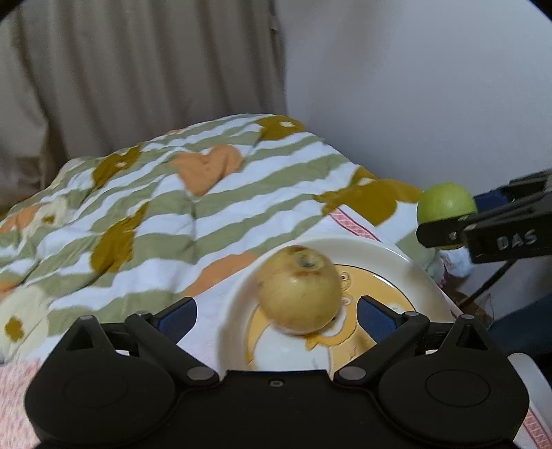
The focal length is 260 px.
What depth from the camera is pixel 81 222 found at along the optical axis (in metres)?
0.61

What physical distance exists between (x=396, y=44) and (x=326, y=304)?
0.75 metres

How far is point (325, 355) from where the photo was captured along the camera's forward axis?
20.0 centimetres

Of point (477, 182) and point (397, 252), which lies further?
point (477, 182)

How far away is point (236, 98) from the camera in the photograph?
117.6 cm

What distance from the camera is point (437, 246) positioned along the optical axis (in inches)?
6.01

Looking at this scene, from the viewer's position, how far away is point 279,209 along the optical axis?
582mm

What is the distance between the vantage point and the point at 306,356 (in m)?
0.20

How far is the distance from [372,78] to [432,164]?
0.33 meters

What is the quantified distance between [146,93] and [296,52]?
0.68m

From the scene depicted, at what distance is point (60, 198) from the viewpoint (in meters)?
0.67

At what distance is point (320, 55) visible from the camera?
787mm

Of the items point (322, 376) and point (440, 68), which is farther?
point (440, 68)

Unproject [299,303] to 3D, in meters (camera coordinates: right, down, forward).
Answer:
(0.017, 0.046, 0.183)

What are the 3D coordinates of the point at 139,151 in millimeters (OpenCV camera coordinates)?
(-528, -345, 855)

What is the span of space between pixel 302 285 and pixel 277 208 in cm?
42.4

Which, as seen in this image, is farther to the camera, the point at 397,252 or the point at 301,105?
the point at 301,105

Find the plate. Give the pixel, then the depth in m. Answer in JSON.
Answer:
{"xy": [407, 266], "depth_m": 0.226}
